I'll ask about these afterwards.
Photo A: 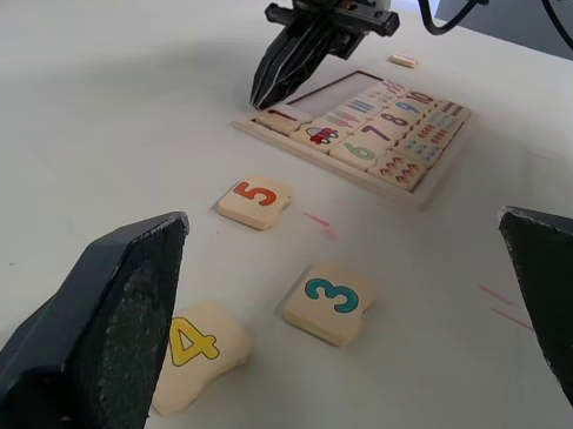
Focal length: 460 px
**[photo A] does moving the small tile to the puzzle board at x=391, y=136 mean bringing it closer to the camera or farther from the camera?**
Farther.

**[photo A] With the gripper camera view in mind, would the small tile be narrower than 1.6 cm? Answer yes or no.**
No.

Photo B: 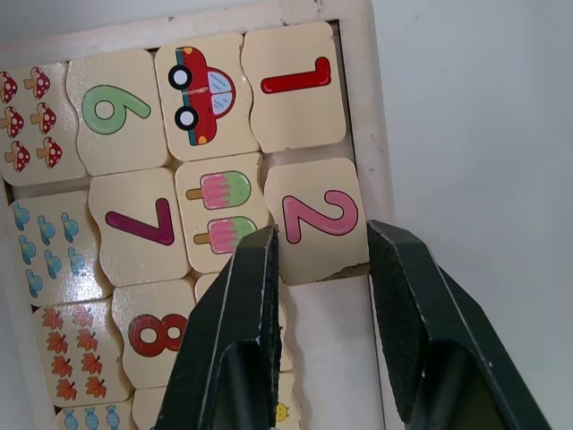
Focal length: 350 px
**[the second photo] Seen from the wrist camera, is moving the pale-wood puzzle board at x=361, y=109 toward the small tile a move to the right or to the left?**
Left.

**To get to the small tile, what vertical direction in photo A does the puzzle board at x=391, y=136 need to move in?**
Down.

